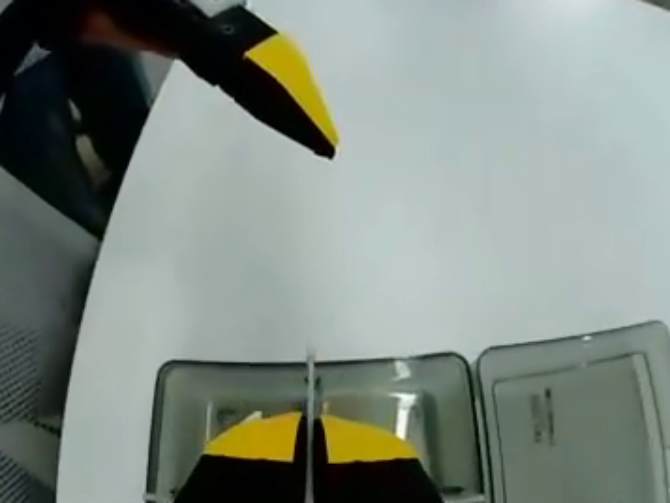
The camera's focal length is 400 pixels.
distance camera to the tray @ <181, 428> (millimeters) = 135
estimated 3D distance, the tray @ <181, 428> to point <151, 406> (millimeters) = 47
depth to point <580, 402> (millimeters) = 138
which farther point <151, 406> vs point <350, 70> = point <350, 70>
point <415, 237> distance to camera (millimeters) = 220
less depth (point <430, 244> vs point <616, 147>) = point <430, 244>
point <164, 244> distance from lens (millimeters) = 223
